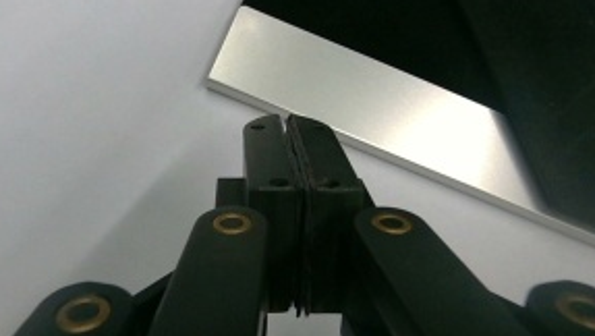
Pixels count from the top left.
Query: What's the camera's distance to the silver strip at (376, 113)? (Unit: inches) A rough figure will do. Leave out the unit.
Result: 6
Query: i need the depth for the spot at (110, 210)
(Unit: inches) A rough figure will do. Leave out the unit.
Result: 5
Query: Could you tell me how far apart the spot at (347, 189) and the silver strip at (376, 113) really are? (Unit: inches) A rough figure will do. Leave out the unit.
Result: 3
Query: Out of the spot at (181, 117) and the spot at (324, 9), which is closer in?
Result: spot at (181, 117)
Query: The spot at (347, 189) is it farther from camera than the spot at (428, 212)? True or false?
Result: False
